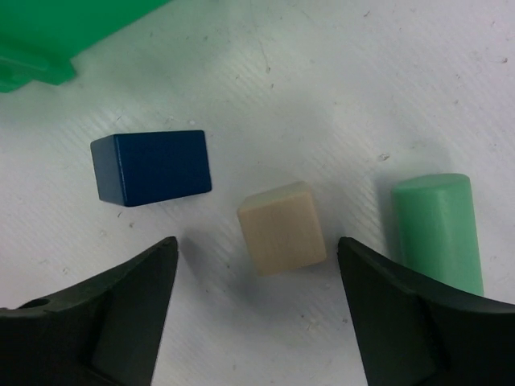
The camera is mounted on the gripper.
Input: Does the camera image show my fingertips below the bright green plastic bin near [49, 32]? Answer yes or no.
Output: yes
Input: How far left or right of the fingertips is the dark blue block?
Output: left by 4.6cm
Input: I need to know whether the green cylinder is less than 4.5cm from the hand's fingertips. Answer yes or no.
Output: no
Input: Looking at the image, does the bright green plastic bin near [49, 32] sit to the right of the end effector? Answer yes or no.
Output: no
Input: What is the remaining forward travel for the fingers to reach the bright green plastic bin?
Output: ~4.8cm
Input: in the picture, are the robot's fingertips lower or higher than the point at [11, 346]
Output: higher
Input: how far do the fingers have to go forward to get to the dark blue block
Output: ~1.5cm
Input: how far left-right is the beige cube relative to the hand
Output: right by 0.9cm
